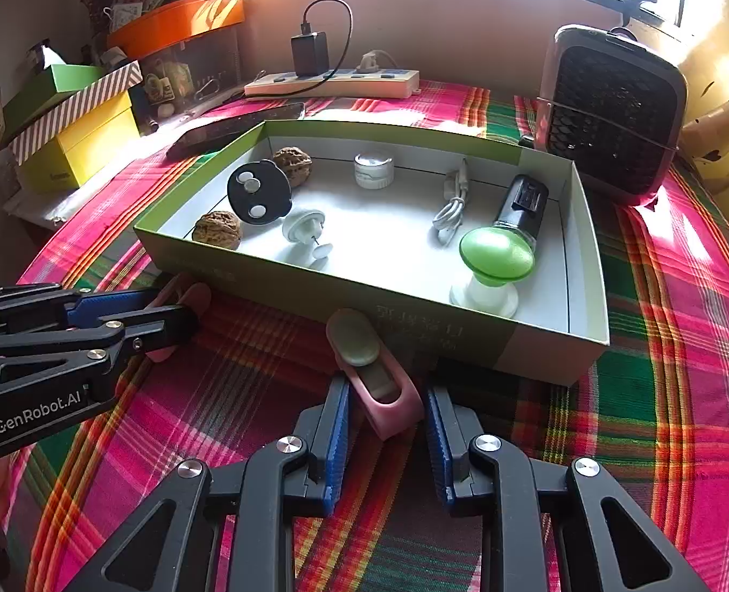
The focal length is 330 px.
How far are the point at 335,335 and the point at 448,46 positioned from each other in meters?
0.52

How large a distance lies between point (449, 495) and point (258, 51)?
732mm

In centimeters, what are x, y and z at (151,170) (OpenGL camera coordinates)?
(-24.0, 13.9, -29.6)

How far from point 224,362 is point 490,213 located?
0.17 metres

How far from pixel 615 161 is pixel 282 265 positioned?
235 mm

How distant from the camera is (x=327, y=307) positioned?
0.13m

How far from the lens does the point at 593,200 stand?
0.20 m

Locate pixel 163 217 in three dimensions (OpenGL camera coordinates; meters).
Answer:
(-0.125, 0.048, -0.174)

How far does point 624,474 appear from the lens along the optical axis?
0.09 metres

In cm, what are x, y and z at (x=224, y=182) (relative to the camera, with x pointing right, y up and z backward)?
(-10.4, 8.3, -21.9)

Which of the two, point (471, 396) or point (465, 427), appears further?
point (471, 396)

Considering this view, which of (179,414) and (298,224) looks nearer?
(179,414)

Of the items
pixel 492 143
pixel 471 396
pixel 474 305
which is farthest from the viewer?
pixel 492 143

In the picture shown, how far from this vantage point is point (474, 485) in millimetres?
65

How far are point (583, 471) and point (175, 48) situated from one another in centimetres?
67.0

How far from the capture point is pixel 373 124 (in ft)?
0.70

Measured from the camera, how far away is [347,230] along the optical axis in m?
0.19

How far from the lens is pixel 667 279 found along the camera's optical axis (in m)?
0.15

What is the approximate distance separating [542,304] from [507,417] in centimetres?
6.2

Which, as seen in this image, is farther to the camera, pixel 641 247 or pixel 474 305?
pixel 641 247

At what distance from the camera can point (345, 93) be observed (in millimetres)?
375

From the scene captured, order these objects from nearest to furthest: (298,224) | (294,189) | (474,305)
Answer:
(474,305) < (298,224) < (294,189)

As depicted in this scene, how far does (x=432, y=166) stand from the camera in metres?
0.22
